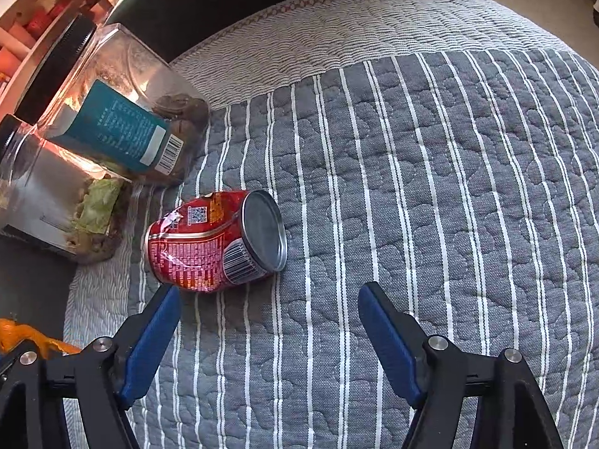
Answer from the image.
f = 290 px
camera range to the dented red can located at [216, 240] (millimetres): 159
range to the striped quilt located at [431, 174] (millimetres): 159
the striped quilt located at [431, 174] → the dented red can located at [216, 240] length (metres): 0.138
